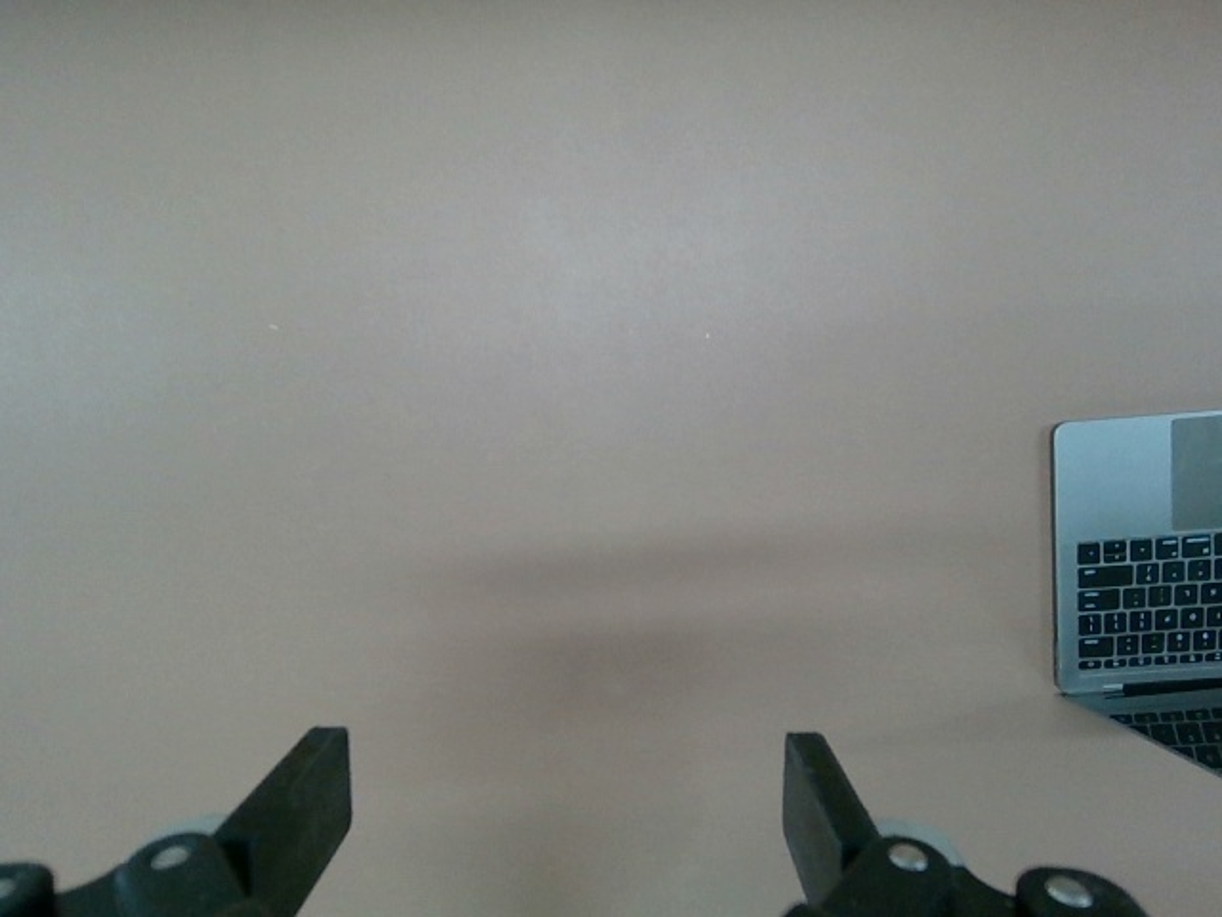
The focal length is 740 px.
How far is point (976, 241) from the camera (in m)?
0.539
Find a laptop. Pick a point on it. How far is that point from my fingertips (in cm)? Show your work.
Where the fingertips would meet: at (570, 746), depth ≈ 16.4 cm
Laptop: at (1135, 478), depth ≈ 55.0 cm
Forward = object depth - fingertip depth = 55.0 - 16.4 = 38.6 cm
Right of the fingertips ≈ 39.9 cm
Down from the fingertips ≈ -5.4 cm
Straight-line distance = √(forward² + right² + down²) = √(38.6² + 39.9² + (-5.4)²) = 55.8 cm
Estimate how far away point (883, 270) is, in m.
0.544
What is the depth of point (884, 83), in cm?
52.8
